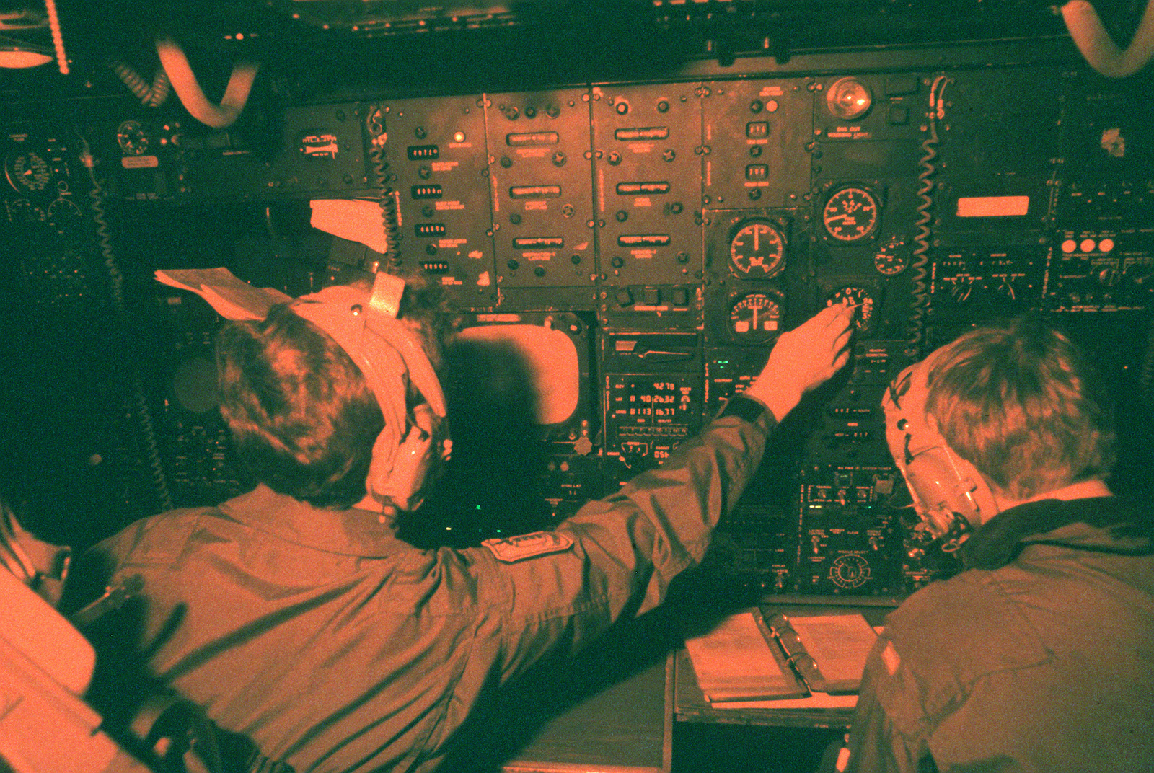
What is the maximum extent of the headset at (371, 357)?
28.1cm
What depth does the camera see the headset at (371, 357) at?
65.5cm
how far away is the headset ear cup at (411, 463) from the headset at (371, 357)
10.5cm
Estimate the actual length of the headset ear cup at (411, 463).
9.4cm
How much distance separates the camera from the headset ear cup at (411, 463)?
67.9cm
